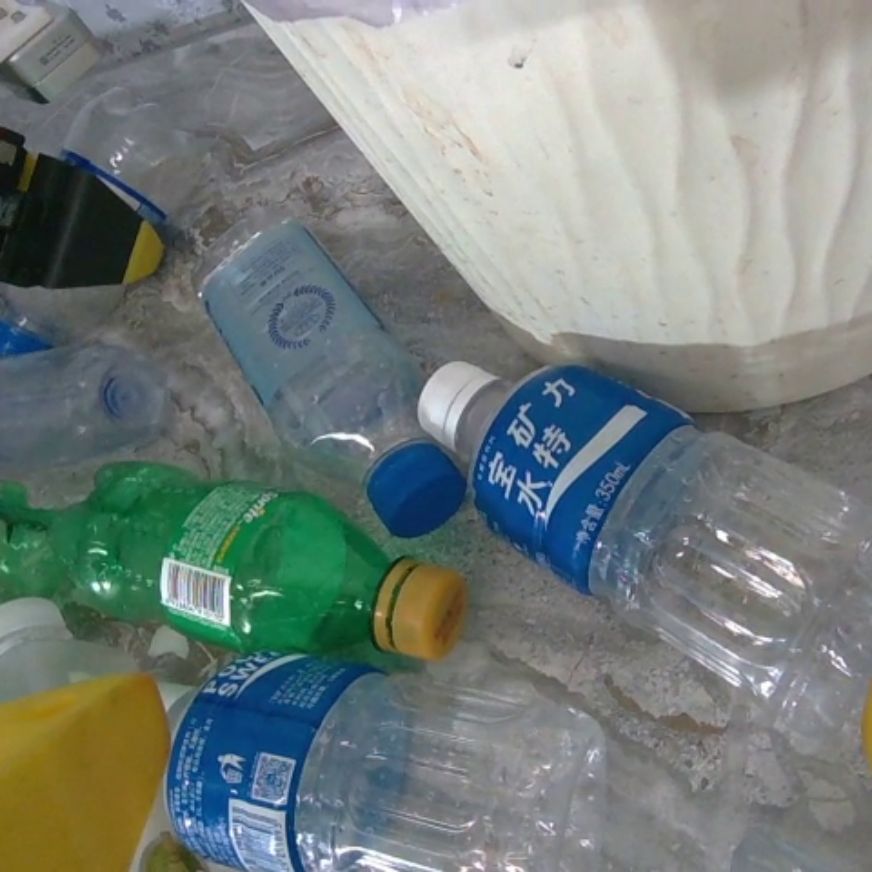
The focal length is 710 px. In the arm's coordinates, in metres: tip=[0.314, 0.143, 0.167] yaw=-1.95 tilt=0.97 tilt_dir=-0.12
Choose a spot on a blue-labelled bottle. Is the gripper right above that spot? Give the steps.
Blue-labelled bottle: pixel (783, 582)
Going straight down, the gripper lands at: (685, 761)
Gap right in the image: about 0.037 m
Gap up in the image: about 0.035 m
Image right, in the arm's axes = (cos(yaw), sin(yaw)) = (cos(-1.95), sin(-1.95)) = (-0.370, -0.929)
Image up, in the arm's axes = (-sin(yaw), cos(yaw)) = (0.929, -0.370)
Move = gap right * image right + gap up * image up = 0.037 * (-0.370, -0.929) + 0.035 * (0.929, -0.370) = (0.019, -0.047) m
New position = tip + move = (0.314, 0.143) + (0.019, -0.047) = (0.333, 0.096) m
Distance to move = sqrt(0.019^2 + (-0.047)^2) = 0.051 m
Lined up (within 0.02 m)? 0.051 >= 0.02, so no
